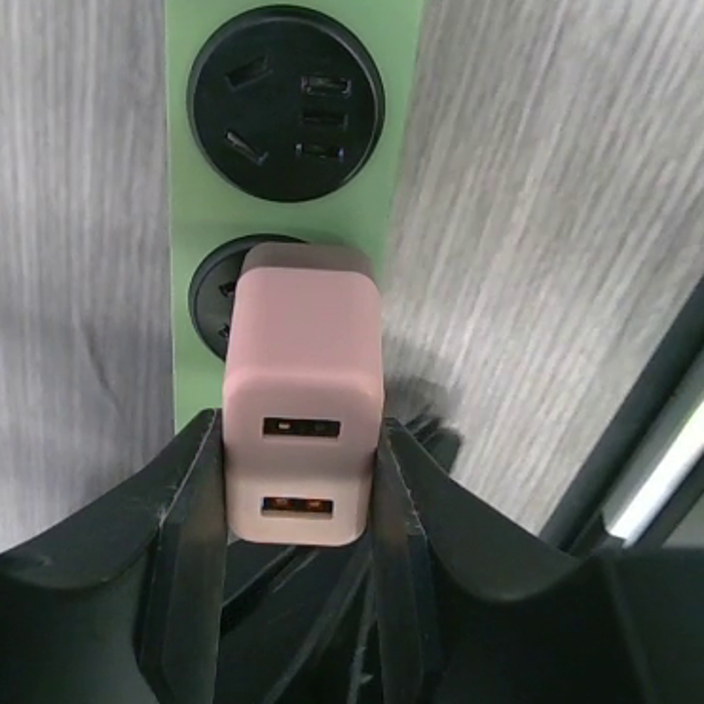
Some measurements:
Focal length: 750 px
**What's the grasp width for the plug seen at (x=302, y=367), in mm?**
26 mm

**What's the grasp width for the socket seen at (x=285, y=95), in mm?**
35 mm

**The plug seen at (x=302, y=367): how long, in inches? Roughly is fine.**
2 in

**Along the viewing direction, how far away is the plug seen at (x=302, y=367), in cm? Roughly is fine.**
12 cm

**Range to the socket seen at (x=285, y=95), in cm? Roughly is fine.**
13 cm

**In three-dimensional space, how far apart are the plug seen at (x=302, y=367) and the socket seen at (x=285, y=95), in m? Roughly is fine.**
0.05 m

